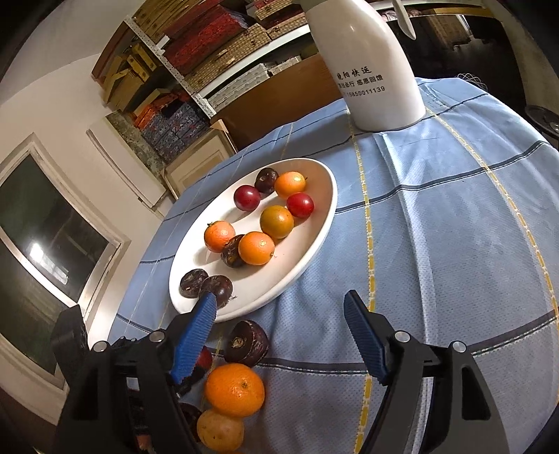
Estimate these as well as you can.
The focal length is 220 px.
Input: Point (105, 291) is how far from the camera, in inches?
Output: 37.2 inches
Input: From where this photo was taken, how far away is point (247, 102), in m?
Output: 1.012 metres
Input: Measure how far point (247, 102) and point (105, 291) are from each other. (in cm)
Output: 137.9 centimetres
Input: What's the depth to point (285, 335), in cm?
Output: 17.2 centimetres
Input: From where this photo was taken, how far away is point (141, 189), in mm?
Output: 1290 millimetres
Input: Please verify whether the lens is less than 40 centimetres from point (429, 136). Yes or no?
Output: yes
